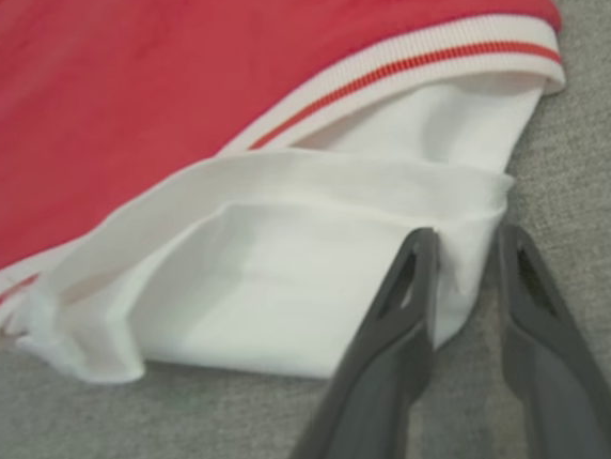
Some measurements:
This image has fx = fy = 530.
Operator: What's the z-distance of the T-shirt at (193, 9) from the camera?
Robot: 18 centimeters.
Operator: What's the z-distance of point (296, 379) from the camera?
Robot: 11 centimeters.
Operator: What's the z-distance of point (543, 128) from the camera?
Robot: 10 centimeters.
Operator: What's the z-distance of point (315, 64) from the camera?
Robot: 12 centimeters.
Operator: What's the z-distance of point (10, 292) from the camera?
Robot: 13 centimeters.
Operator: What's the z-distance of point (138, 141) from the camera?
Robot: 16 centimeters.
